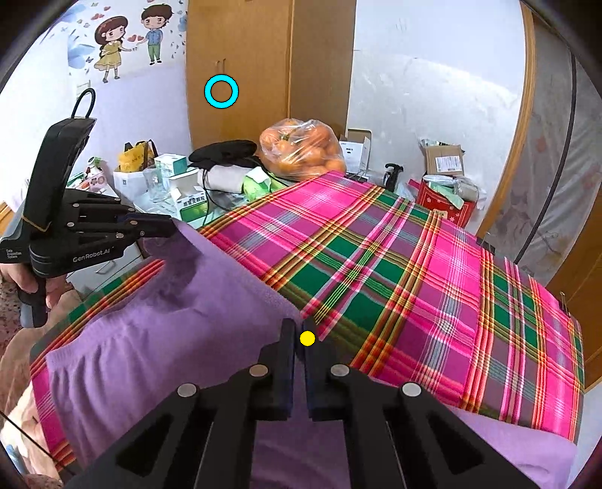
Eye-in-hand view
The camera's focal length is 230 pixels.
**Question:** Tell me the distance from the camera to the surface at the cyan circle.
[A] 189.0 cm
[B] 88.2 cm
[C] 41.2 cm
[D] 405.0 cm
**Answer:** [B]

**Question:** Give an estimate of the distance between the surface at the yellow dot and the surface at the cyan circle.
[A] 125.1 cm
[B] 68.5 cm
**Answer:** [A]

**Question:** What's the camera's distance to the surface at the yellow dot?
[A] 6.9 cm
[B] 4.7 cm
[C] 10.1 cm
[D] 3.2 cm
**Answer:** [C]

